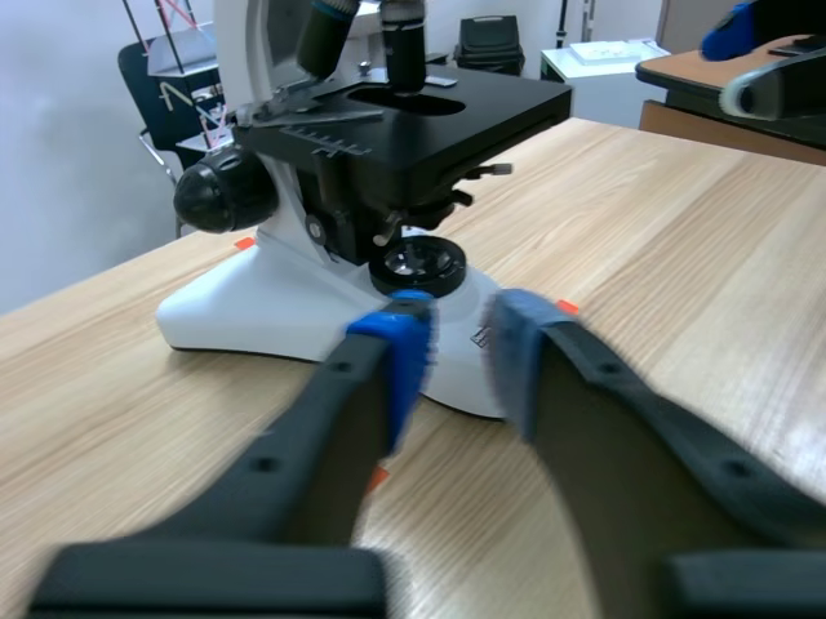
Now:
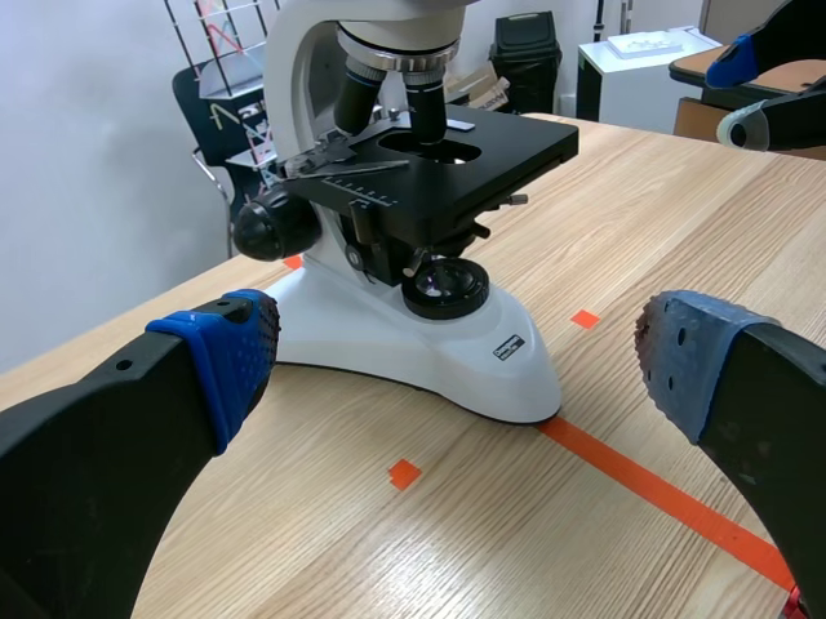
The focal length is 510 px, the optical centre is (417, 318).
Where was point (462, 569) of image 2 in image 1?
[437, 586]
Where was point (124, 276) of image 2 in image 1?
[59, 265]
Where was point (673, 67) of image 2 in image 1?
[639, 68]
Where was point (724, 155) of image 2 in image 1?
[694, 151]
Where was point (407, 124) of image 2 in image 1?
[380, 77]
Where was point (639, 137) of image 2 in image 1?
[609, 131]
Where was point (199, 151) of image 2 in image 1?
[147, 133]
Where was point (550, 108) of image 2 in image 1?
hidden
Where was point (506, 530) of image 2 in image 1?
[486, 539]
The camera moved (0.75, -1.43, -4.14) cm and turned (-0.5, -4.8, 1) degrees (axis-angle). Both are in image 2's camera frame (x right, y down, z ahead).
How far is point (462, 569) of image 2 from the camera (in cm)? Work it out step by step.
Same point in image 1: (437, 586)
Lens distortion: small
With the camera's turn undone = (437, 586) rotated by (0.5, 4.8, -1) degrees = (485, 581)
Parallax in x = 485 − 462 = 23 px
Pixels from centre = 485 − 417 = 68 px
Depth = (focal length × move right − pixels from centre × move ahead) / parallax = (510 × 0.75 − 68 × (-4.14)) / 23 = (382.5 − (-281.52)) / 23 = 664.02 / 23 = 28.9 cm
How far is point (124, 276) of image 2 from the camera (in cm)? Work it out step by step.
Same point in image 1: (59, 265)
Lens distortion: small
With the camera's turn undone = (59, 265) rotated by (0.5, 4.8, -1) degrees = (118, 269)
Parallax in y = 269 − 276 = -7 px, too small to triangulate
Estimated depth ≈ 137.9 cm
